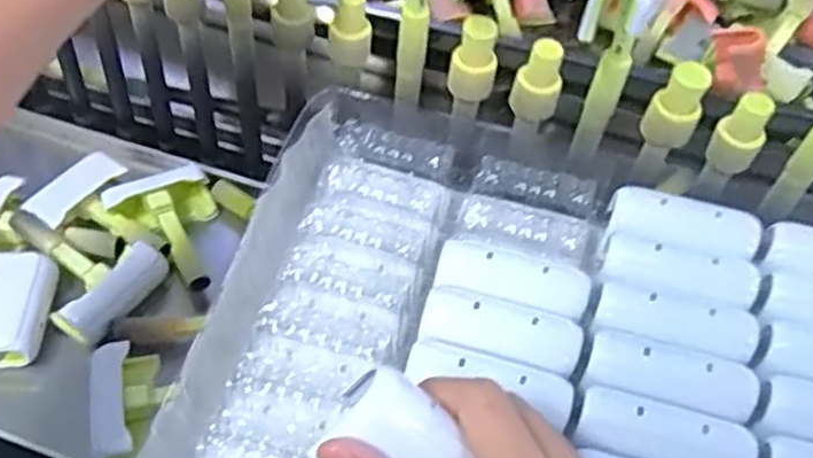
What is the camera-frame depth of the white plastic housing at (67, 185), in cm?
55.6
